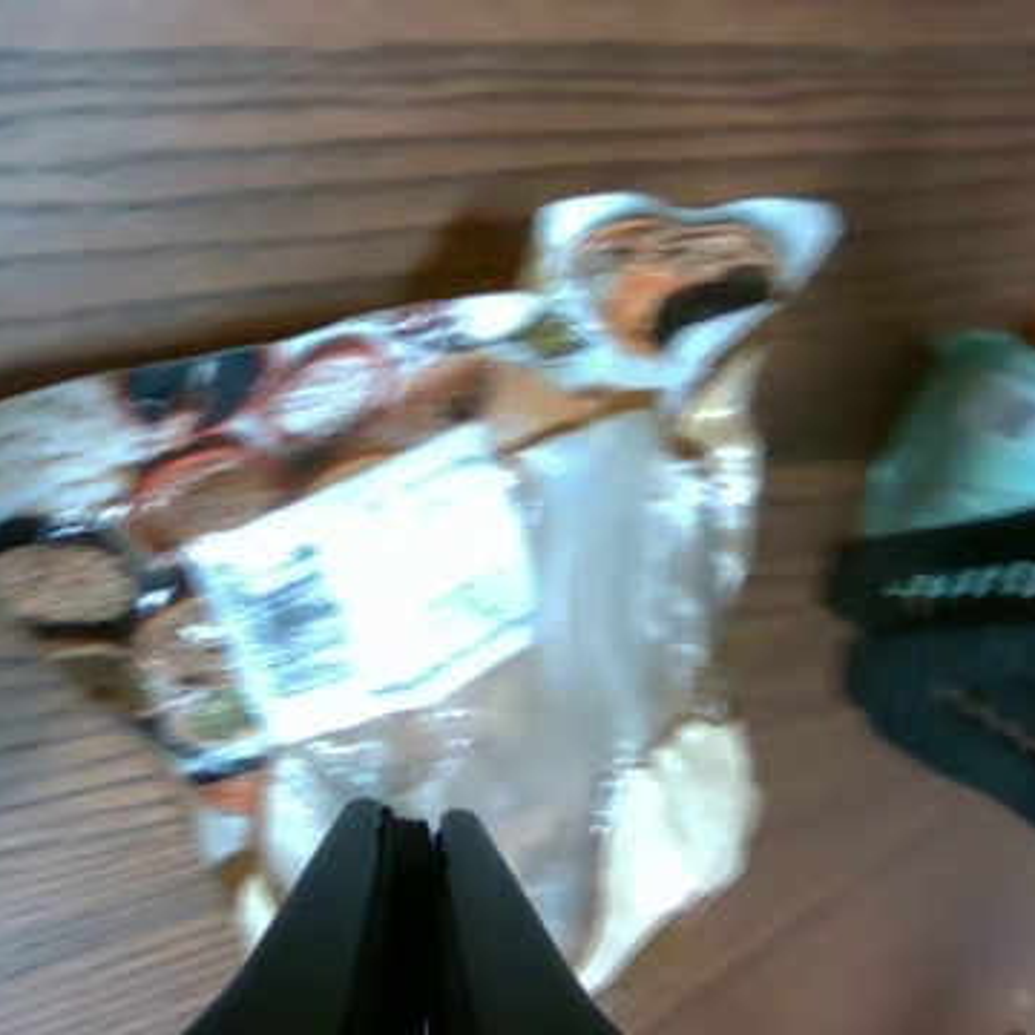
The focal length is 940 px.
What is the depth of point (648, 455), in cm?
19.0
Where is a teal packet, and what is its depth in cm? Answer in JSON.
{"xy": [1016, 441], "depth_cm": 24.1}
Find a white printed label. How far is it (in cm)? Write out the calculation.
Location: (369, 587)
Edges: (232, 657), (523, 532)
Span in pixels = √((523 − 232)² + (657 − 532)²) = 317 px
Real span ≈ 5.8 cm
Distance = focal length × real span / span in pixels = 940 × 5.8 / 317 = 17.2 cm
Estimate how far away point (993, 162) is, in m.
0.254
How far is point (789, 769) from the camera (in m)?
0.290
